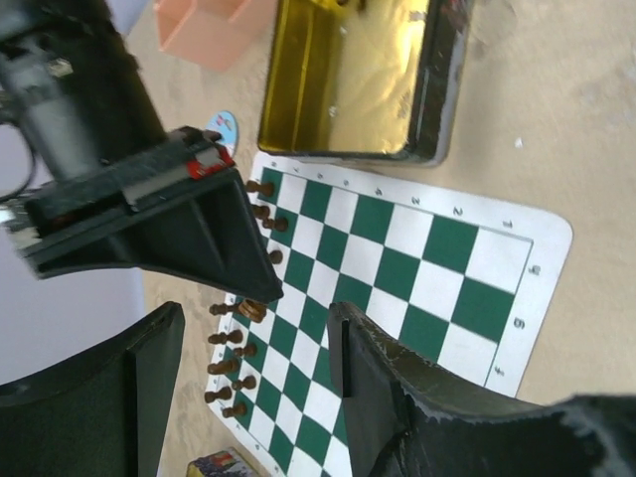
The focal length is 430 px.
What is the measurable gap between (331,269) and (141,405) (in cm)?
31.6

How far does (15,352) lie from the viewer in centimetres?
57.2

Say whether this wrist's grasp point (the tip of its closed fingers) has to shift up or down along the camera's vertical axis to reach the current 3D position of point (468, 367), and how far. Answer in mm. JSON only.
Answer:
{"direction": "down", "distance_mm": 67}

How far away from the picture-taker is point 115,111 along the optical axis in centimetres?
17.0

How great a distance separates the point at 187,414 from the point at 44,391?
1.882 ft

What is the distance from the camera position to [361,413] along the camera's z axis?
10.7 cm

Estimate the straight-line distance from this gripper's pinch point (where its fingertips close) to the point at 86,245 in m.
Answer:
0.091

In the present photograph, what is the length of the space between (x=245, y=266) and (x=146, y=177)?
71 millimetres

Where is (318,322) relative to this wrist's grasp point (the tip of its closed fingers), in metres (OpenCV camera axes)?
(0.019, 0.055, 0.270)

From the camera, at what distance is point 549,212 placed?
0.942ft

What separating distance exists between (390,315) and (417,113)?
0.163 metres

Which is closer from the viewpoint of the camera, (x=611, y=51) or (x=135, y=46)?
(x=611, y=51)

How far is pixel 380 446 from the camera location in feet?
0.292

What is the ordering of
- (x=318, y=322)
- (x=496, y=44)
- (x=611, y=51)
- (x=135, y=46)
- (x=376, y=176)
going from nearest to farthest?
(x=611, y=51) < (x=496, y=44) < (x=376, y=176) < (x=318, y=322) < (x=135, y=46)

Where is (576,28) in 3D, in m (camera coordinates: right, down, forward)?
(0.163, -0.133, 0.283)

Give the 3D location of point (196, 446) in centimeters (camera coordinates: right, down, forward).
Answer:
(-16.6, 28.3, 56.2)

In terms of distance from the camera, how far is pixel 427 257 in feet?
1.126

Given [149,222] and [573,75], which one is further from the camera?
[573,75]

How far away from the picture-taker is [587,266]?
27.2 cm

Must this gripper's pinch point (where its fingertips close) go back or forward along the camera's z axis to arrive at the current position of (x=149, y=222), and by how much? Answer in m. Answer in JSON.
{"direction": "forward", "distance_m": 0.048}

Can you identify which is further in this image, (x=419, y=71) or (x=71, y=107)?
(x=419, y=71)

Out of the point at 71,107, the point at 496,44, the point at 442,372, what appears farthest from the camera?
the point at 496,44

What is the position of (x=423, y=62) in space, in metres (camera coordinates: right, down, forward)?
(0.071, -0.120, 0.298)

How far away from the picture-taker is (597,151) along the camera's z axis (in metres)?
0.272

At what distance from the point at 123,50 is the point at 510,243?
0.861 feet

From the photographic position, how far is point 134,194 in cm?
17.5

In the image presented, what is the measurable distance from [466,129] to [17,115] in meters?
0.287
